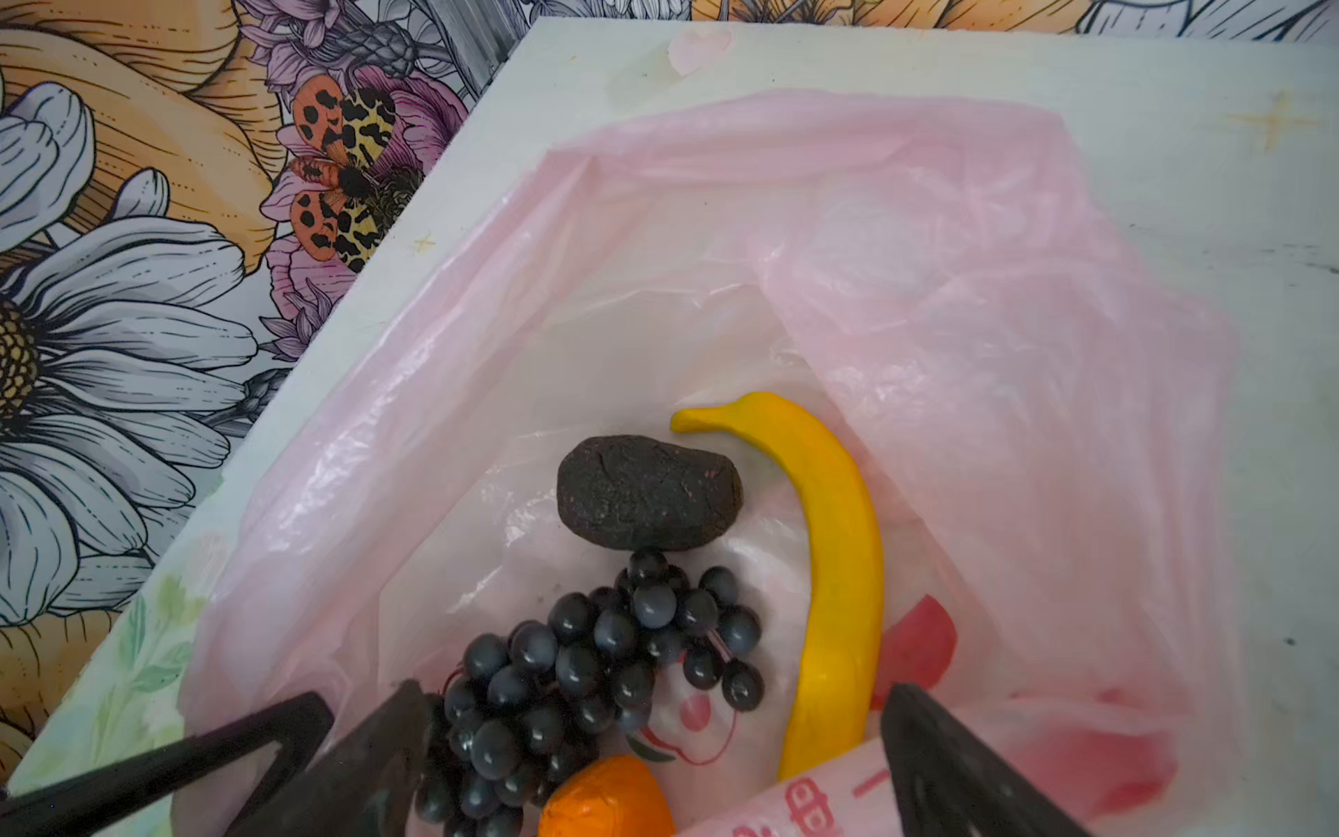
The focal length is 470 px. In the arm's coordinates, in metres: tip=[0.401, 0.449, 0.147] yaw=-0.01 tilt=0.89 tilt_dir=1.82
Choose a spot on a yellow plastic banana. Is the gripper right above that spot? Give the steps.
Yellow plastic banana: pixel (839, 660)
Spot straight below the gripper: (735, 677)
Offset right in the picture ~ 0.042 m
Offset up in the picture ~ 0.006 m
Picture right, in the arm's axes = (cos(yaw), sin(yaw)) = (cos(-0.01), sin(-0.01)) = (1.000, -0.010)
Picture up, in the arm's axes = (-sin(yaw), cos(yaw)) = (0.010, 1.000)
Move = offset right * picture right + offset up * picture up = 0.042 * (1.000, -0.010) + 0.006 * (0.010, 1.000) = (0.042, 0.006) m
Target = tip + move = (0.401, 0.449) + (0.042, 0.006) = (0.443, 0.455) m
Length of the move = sqrt(0.042**2 + 0.006**2) = 0.042 m
Lined up (within 0.02 m)? 0.042 >= 0.02, so no
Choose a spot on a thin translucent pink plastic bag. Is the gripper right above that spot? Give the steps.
Thin translucent pink plastic bag: pixel (872, 257)
Spot straight below the gripper: (735, 677)
Offset right in the picture ~ 0.065 m
Offset up in the picture ~ 0.123 m
Picture right, in the arm's axes = (cos(yaw), sin(yaw)) = (cos(-0.01), sin(-0.01)) = (1.000, -0.010)
Picture up, in the arm's axes = (-sin(yaw), cos(yaw)) = (0.010, 1.000)
Move = offset right * picture right + offset up * picture up = 0.065 * (1.000, -0.010) + 0.123 * (0.010, 1.000) = (0.066, 0.122) m
Target = tip + move = (0.401, 0.449) + (0.066, 0.122) = (0.467, 0.571) m
Length of the move = sqrt(0.066**2 + 0.122**2) = 0.139 m
Lined up (within 0.02 m)? 0.139 >= 0.02, so no
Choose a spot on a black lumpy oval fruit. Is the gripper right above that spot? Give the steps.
Black lumpy oval fruit: pixel (644, 492)
Spot straight below the gripper: (735, 677)
Offset right in the picture ~ -0.031 m
Offset up in the picture ~ 0.071 m
Picture right, in the arm's axes = (cos(yaw), sin(yaw)) = (cos(-0.01), sin(-0.01)) = (1.000, -0.010)
Picture up, in the arm's axes = (-sin(yaw), cos(yaw)) = (0.010, 1.000)
Move = offset right * picture right + offset up * picture up = -0.031 * (1.000, -0.010) + 0.071 * (0.010, 1.000) = (-0.030, 0.071) m
Target = tip + move = (0.401, 0.449) + (-0.030, 0.071) = (0.371, 0.520) m
Length of the move = sqrt((-0.030)**2 + 0.071**2) = 0.077 m
Lined up (within 0.02 m)? 0.077 >= 0.02, so no
